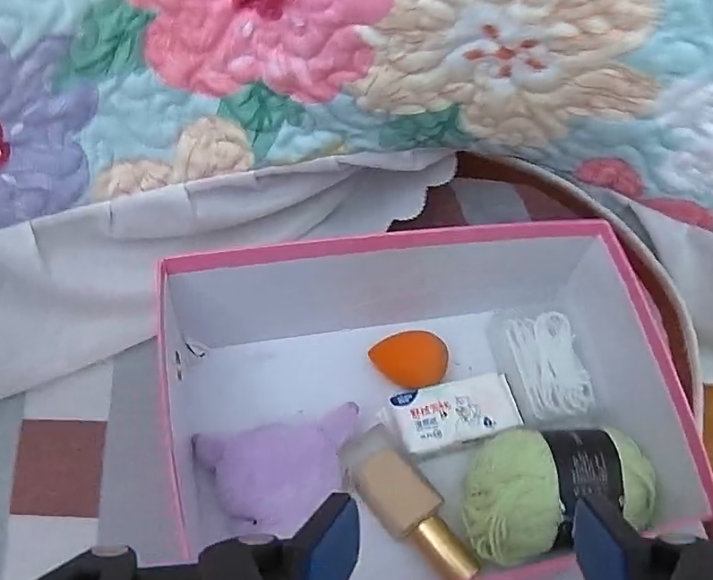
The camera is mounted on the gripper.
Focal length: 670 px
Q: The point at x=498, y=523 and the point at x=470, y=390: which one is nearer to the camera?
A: point at x=498, y=523
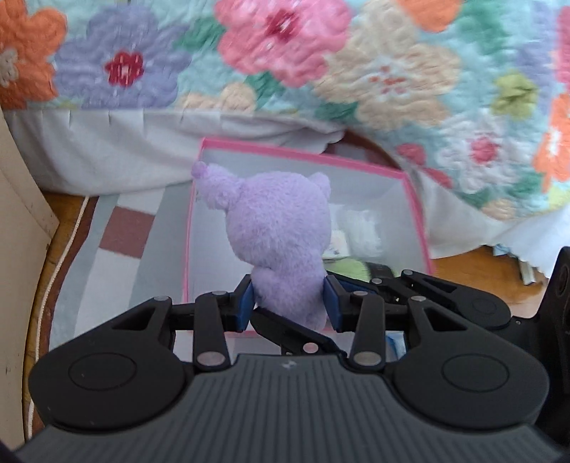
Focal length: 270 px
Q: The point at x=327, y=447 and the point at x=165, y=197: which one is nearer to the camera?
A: point at x=327, y=447
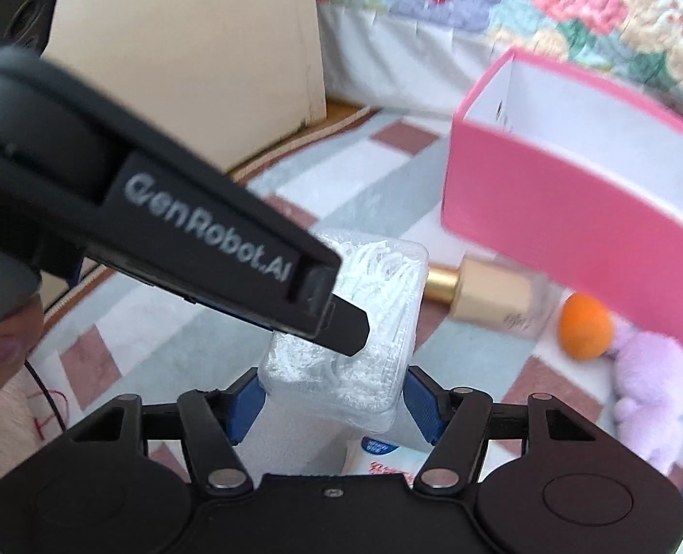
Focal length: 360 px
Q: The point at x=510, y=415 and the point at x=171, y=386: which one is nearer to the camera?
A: point at x=510, y=415
